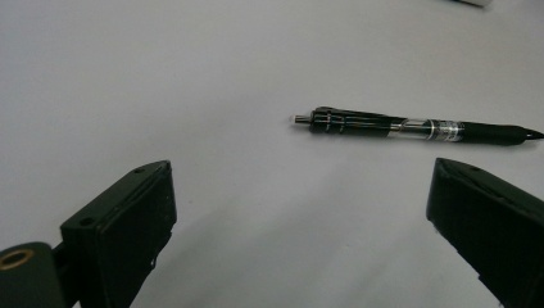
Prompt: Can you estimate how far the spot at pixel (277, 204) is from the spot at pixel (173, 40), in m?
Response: around 0.138 metres

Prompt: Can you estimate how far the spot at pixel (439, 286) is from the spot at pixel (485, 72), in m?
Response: around 0.170 metres

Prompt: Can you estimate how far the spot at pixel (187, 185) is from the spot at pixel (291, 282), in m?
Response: around 0.064 metres

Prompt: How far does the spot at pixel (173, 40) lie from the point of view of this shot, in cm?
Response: around 19.1 centimetres

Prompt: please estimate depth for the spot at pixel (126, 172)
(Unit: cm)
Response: around 13.2 centimetres

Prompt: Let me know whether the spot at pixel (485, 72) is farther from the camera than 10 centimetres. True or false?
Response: true

